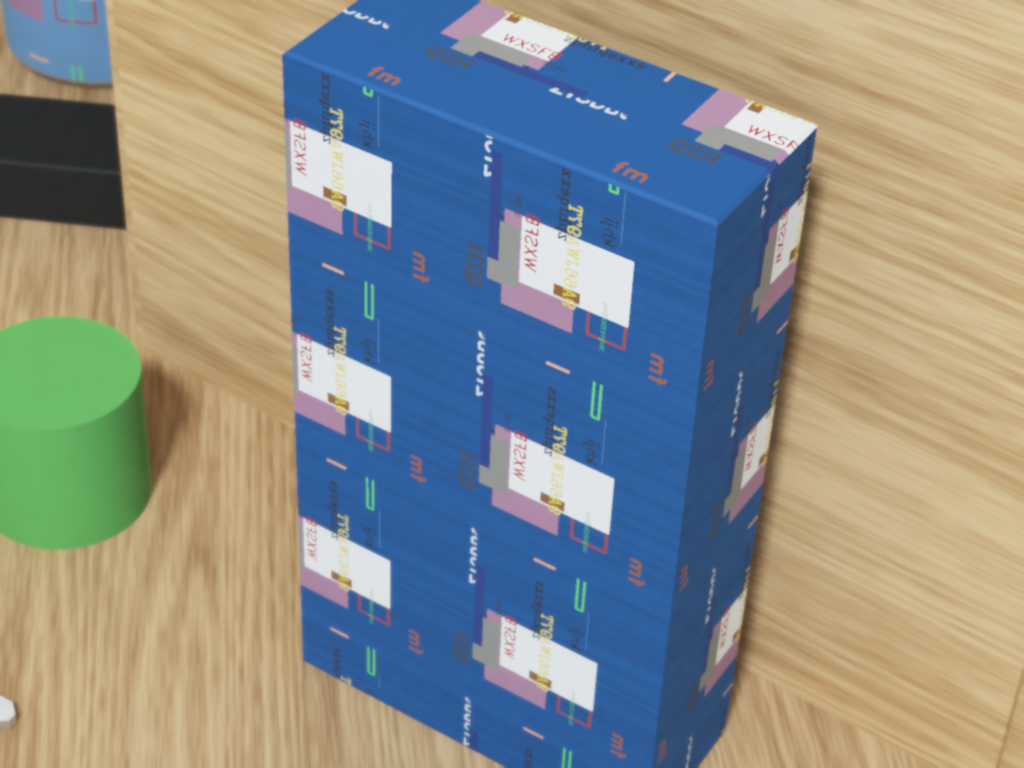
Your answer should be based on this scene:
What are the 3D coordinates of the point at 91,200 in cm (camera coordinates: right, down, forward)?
(-12.4, -5.4, 65.1)

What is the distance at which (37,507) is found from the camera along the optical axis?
0.55 meters

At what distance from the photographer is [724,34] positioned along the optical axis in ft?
1.43

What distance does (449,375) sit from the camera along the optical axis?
17.44 inches

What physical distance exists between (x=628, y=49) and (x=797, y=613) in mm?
142

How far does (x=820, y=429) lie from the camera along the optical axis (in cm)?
47.7

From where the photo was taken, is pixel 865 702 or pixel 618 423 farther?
pixel 865 702

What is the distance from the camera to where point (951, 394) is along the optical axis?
450 mm

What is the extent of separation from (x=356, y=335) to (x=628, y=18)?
0.09m

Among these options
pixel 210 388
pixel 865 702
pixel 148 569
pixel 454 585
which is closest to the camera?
pixel 454 585

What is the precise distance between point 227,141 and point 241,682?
5.22 inches

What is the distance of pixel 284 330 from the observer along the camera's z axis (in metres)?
0.57

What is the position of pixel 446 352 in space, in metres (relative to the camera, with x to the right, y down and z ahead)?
(-0.013, -0.006, 0.440)

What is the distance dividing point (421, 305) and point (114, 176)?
0.770 ft

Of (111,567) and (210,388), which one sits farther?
(210,388)

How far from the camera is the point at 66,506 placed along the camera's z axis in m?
0.55

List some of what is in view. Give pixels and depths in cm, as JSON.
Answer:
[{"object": "box", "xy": [531, 376], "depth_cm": 43.0}]

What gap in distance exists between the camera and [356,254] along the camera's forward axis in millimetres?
439
